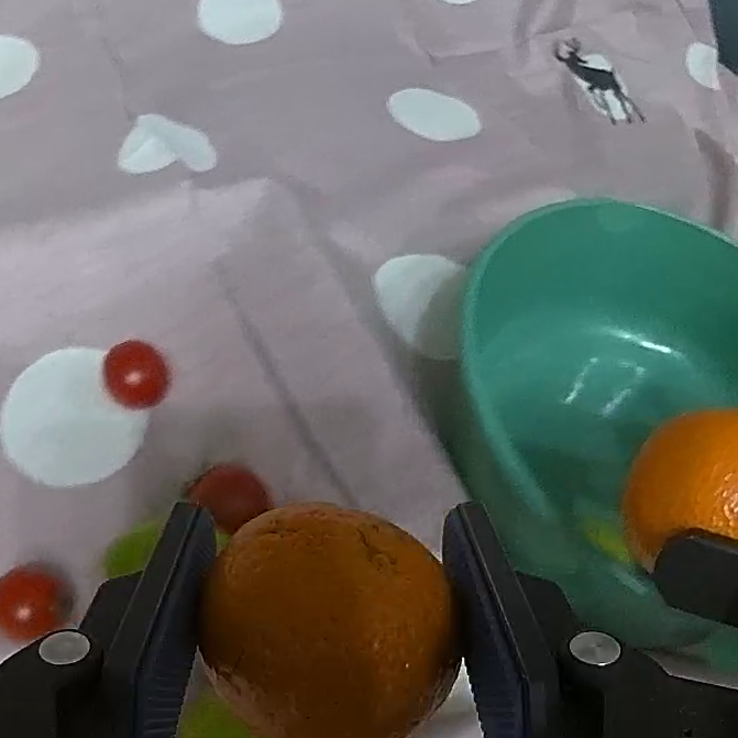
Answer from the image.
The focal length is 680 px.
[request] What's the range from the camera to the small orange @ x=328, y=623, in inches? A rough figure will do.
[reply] about 3 in
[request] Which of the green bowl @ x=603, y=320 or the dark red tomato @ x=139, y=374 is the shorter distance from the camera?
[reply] the dark red tomato
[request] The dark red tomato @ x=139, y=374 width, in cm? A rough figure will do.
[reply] about 3 cm
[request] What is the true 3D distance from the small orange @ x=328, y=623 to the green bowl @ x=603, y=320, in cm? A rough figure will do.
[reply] about 29 cm
